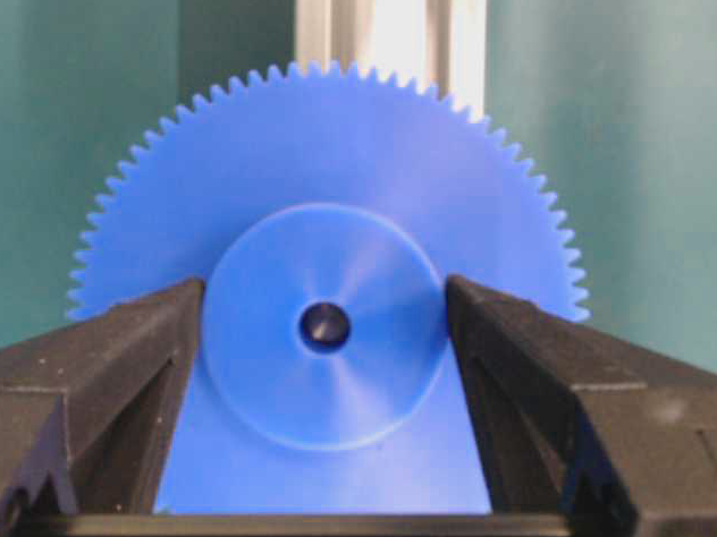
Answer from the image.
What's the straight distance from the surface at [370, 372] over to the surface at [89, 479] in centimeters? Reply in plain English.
Going straight from the surface at [370, 372] to the surface at [89, 479] covers 5.9 centimetres.

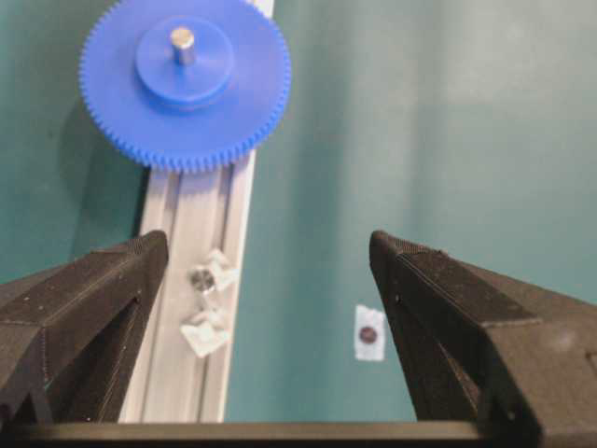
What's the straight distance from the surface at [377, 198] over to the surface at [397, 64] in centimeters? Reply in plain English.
Going straight from the surface at [377, 198] to the surface at [397, 64] covers 10.2 centimetres.

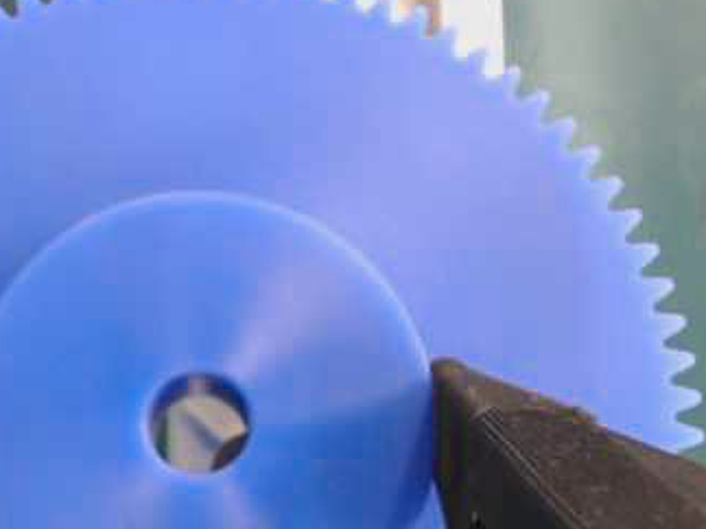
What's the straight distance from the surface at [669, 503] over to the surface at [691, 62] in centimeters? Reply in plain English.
Going straight from the surface at [669, 503] to the surface at [691, 62] covers 16.4 centimetres.

